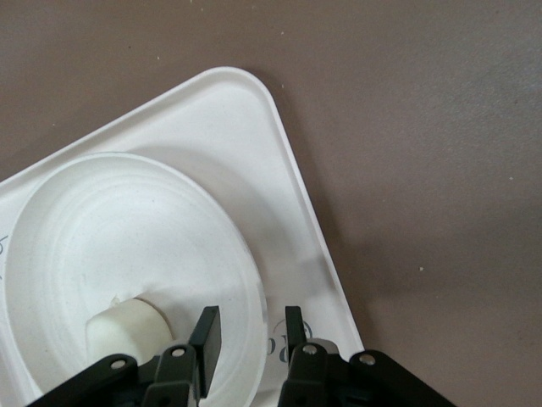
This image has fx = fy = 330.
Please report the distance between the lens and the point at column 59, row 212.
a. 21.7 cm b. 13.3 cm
a. 21.7 cm
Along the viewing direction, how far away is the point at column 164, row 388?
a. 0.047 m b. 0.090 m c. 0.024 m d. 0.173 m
b. 0.090 m
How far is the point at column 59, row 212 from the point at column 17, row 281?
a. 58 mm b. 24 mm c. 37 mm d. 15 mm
a. 58 mm
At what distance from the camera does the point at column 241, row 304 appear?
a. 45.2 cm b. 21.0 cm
b. 21.0 cm
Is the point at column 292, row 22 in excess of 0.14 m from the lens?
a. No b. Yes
b. Yes
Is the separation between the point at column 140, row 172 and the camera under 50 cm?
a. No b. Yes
b. Yes
